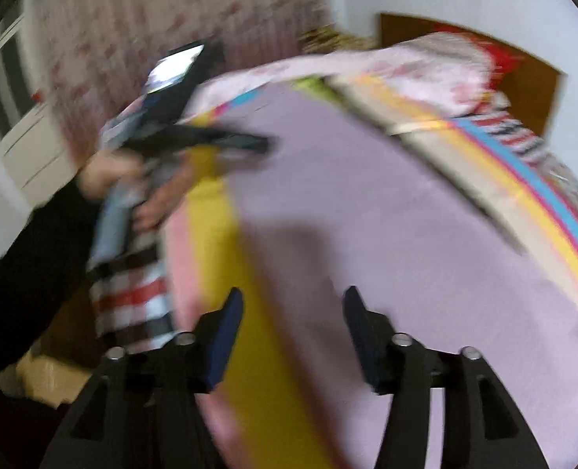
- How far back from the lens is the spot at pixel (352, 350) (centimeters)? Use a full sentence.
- Seen from the camera, the spot at pixel (352, 350) lies at a depth of 13.8 cm.
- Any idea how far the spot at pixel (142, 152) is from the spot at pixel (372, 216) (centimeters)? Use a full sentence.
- Measured point to point, the spot at pixel (142, 152) and the spot at pixel (372, 216) are 19.9 cm apart.
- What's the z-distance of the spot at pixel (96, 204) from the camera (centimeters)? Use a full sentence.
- Along the camera's viewing axis, the spot at pixel (96, 204) is 16.7 cm out.
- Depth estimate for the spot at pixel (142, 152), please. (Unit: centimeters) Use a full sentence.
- The estimated depth of the spot at pixel (142, 152) from the camera is 15.6 cm.
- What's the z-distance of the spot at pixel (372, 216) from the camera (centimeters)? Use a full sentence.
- The estimated depth of the spot at pixel (372, 216) from the camera is 20.6 cm.
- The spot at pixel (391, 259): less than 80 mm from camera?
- No.
